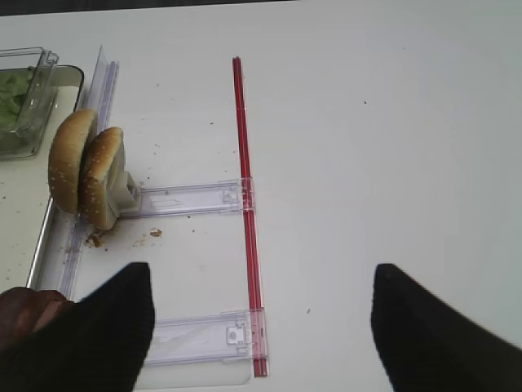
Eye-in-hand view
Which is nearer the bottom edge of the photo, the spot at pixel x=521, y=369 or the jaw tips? The spot at pixel x=521, y=369 is closer to the bottom edge than the jaw tips.
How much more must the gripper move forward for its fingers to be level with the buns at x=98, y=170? In the pointing direction, the distance still to close between the jaws and the buns at x=98, y=170 is 207 millimeters.
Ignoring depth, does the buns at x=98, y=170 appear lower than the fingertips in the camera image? No.
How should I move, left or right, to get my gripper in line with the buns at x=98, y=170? To line up with the buns at x=98, y=170, the gripper must shift left.
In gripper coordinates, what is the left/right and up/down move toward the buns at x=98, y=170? The alignment correction needed for the buns at x=98, y=170 in the gripper's frame is 132 millimeters to the left and 35 millimeters down.
